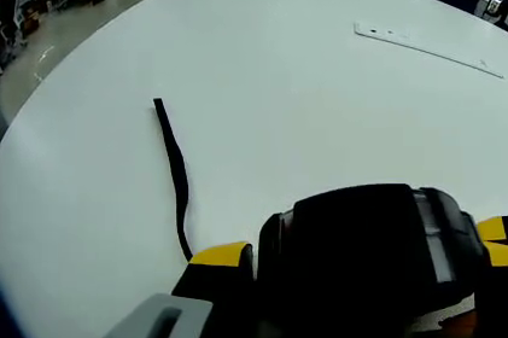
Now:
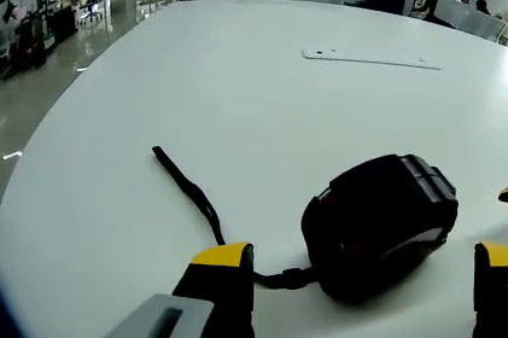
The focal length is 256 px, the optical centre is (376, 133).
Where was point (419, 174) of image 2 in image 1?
[434, 229]
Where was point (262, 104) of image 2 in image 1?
[290, 75]
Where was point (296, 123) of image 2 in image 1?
[321, 104]
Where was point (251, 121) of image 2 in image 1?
[271, 91]
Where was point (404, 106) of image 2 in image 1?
[454, 111]
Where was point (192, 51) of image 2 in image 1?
[237, 7]
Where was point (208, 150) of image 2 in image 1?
[212, 114]
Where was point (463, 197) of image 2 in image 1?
hidden
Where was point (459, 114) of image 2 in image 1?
out of view
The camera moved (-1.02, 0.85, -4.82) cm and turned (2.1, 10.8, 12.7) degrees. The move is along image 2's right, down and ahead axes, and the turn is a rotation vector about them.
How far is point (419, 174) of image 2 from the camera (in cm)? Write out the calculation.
Same point in image 1: (434, 229)
Lens distortion: too large to triangulate
Depth ≈ 12.3 cm
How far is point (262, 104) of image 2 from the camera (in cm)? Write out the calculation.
Same point in image 1: (290, 75)
Lens distortion: too large to triangulate
Depth ≈ 27.6 cm
